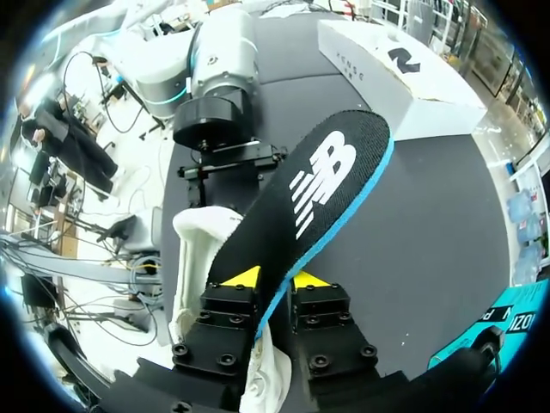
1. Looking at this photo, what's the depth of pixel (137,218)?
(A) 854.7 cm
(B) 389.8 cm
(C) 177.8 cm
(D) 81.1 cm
(D)
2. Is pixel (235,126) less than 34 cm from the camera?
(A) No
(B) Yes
(B)
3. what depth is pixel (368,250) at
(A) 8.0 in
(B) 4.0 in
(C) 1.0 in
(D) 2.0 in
(A)
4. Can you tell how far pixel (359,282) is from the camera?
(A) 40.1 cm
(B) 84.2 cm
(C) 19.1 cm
(C)
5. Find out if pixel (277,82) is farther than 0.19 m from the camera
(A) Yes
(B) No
(A)
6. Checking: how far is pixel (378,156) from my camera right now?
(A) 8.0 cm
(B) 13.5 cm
(A)
